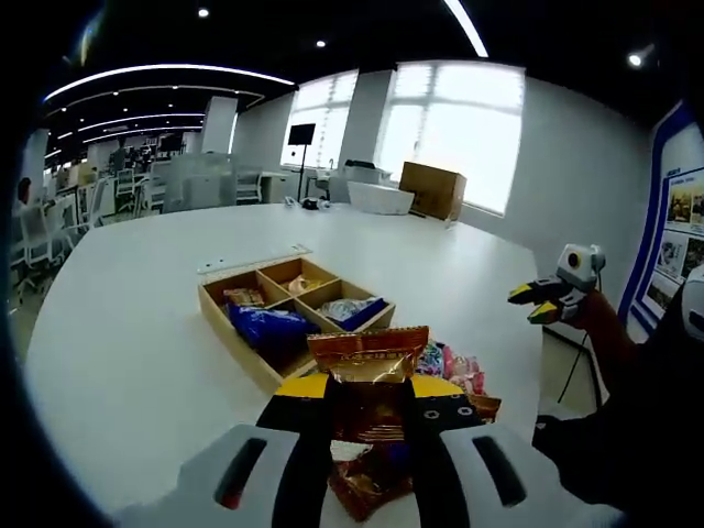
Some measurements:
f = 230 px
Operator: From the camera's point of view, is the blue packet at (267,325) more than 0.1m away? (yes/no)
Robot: yes
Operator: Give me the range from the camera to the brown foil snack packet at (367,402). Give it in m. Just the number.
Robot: 0.09
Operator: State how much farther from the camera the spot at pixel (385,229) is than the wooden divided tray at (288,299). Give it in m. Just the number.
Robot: 0.66
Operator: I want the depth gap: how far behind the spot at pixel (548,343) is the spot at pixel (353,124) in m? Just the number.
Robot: 1.21
